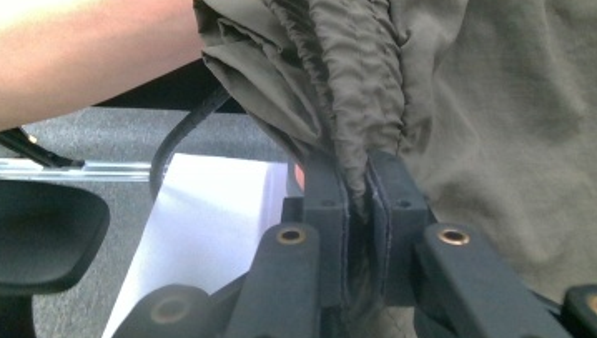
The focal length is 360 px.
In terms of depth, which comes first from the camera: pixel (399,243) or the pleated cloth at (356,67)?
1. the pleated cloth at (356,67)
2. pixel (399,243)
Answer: 2. pixel (399,243)
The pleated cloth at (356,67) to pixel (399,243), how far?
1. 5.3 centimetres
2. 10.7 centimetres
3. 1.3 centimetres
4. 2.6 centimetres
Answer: 1. 5.3 centimetres
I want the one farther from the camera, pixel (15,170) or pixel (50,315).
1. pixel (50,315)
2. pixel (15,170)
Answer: 2. pixel (15,170)
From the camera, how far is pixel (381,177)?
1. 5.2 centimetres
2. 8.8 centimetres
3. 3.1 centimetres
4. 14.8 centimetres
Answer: 2. 8.8 centimetres
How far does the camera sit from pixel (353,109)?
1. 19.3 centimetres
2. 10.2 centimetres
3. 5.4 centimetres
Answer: 2. 10.2 centimetres
